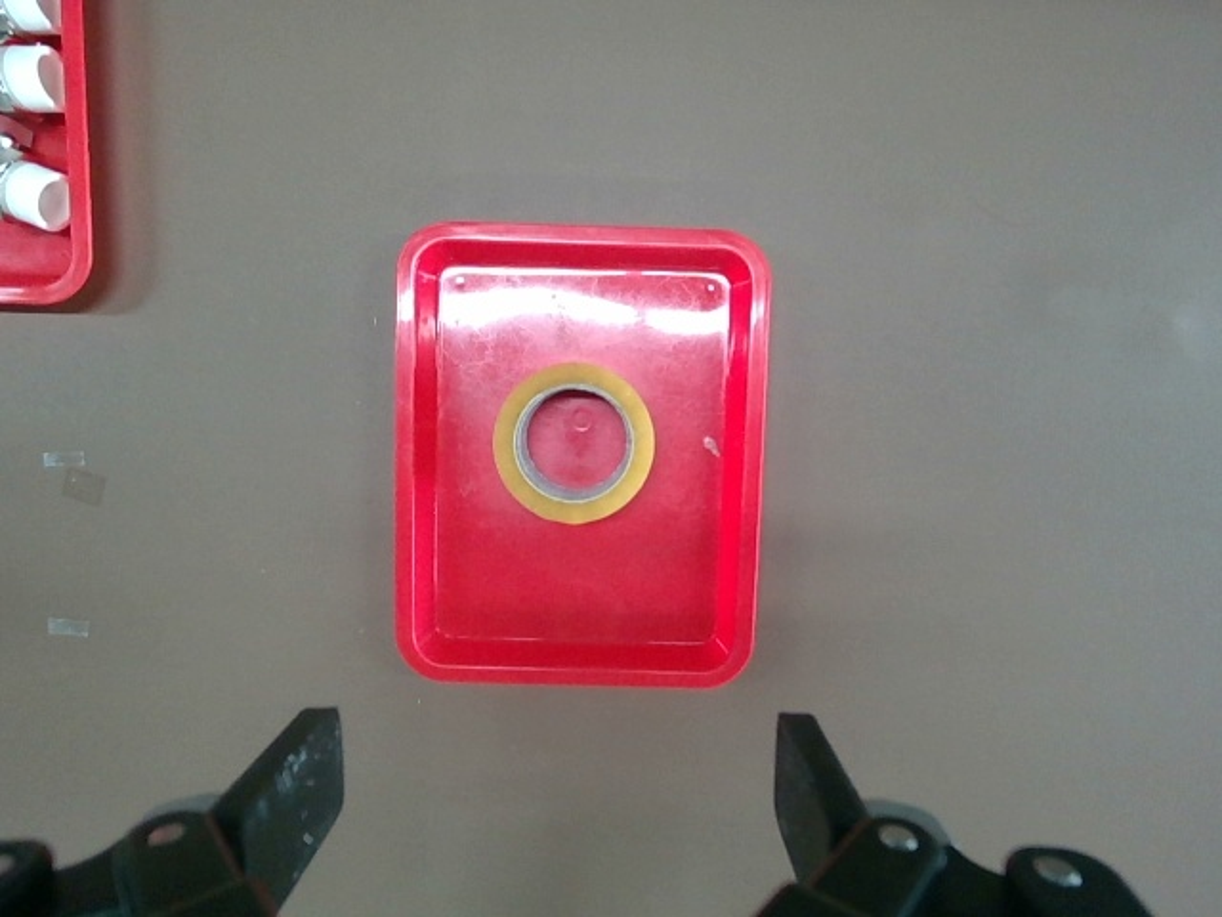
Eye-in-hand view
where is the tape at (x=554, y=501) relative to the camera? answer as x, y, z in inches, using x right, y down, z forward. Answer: (-1.7, 1.1, 20.3)
